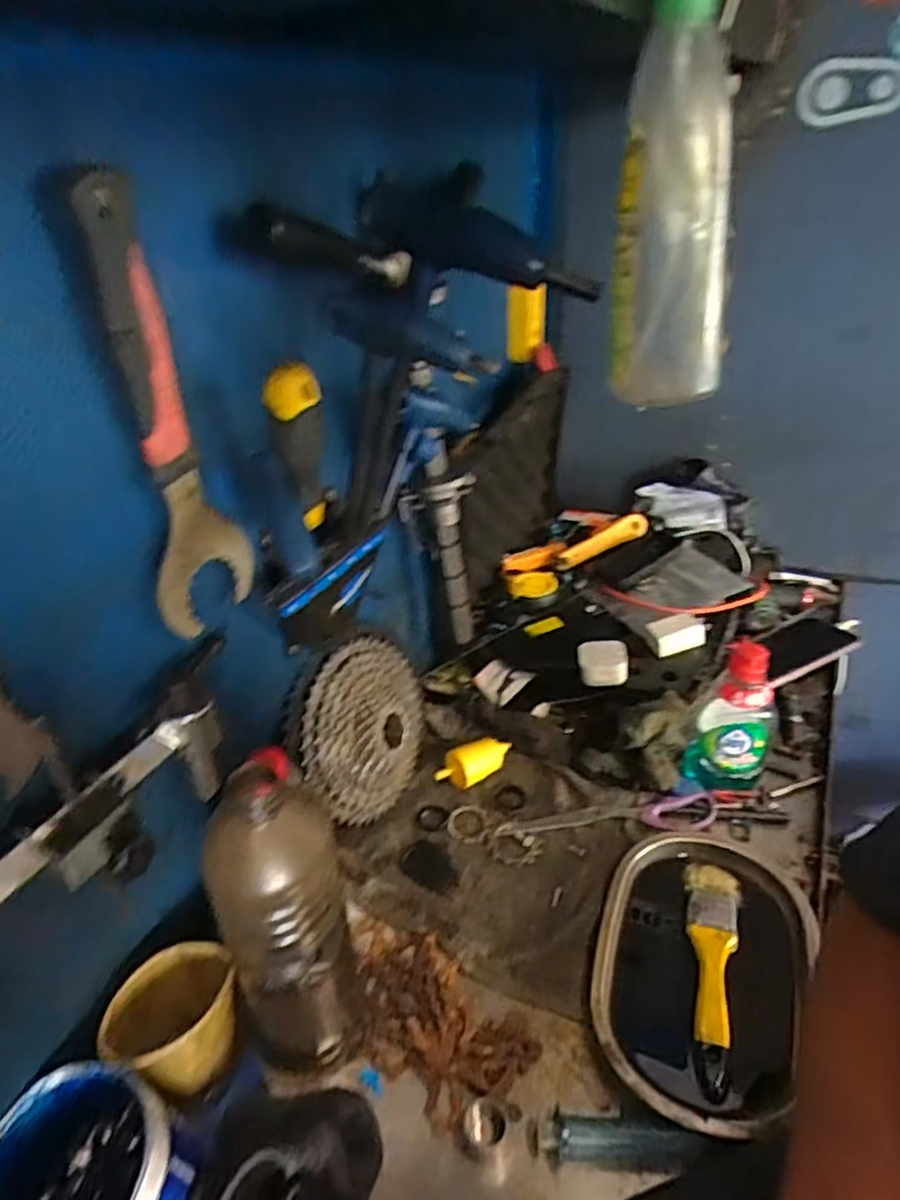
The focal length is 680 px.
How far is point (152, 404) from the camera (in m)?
0.365
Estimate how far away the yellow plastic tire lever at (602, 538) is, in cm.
90.0
